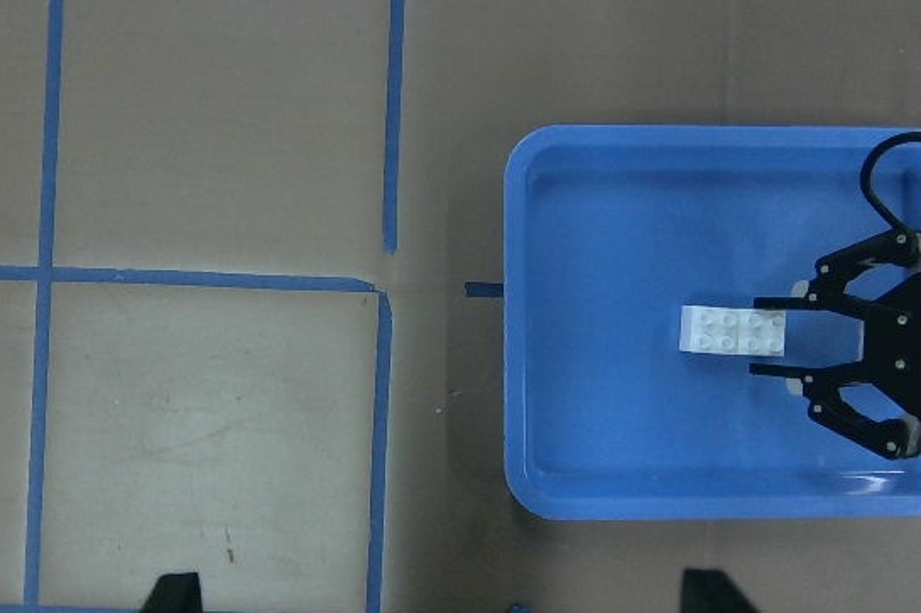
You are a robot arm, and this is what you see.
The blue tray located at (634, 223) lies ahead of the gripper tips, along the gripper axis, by forty-one centimetres.
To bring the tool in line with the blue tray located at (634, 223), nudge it right.
